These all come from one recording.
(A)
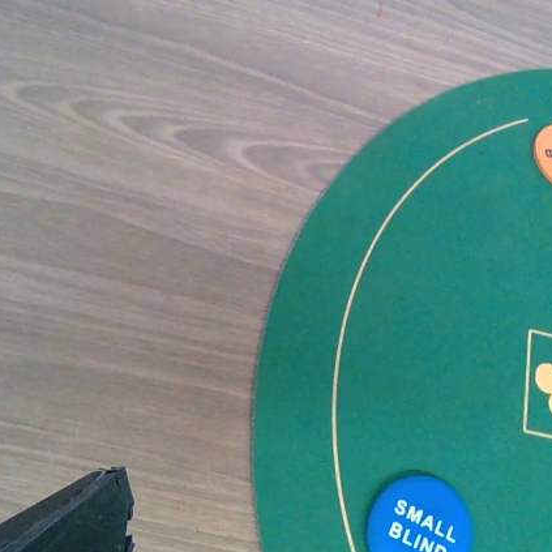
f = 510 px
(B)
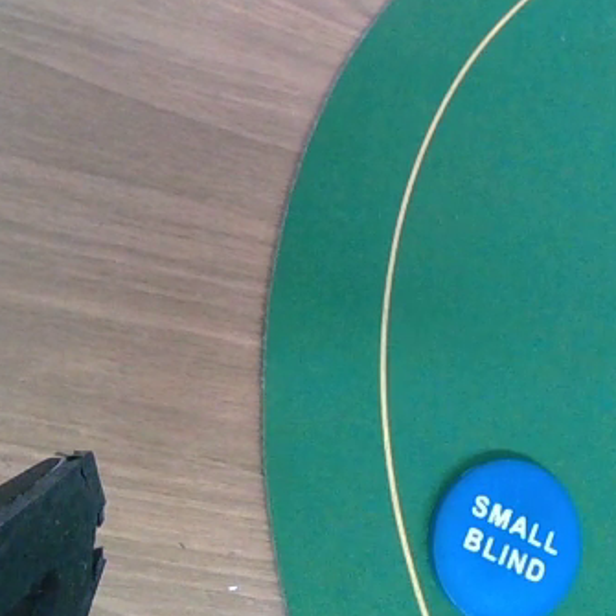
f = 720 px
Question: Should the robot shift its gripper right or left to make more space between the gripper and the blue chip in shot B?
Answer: Left.

